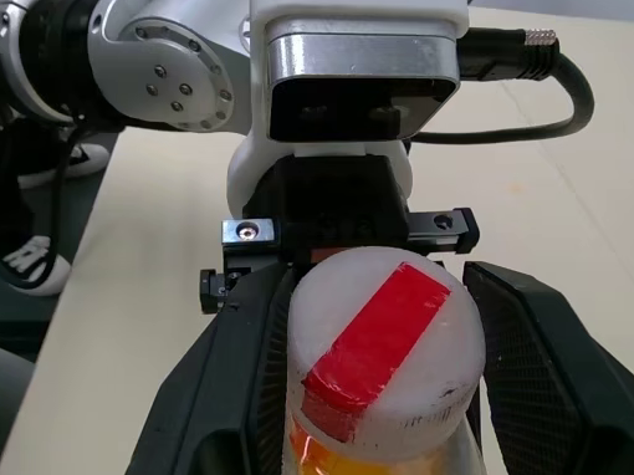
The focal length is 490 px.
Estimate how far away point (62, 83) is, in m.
0.218
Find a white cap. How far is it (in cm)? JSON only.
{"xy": [388, 347], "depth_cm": 8.2}
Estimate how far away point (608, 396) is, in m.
0.062
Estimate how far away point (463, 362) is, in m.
0.082
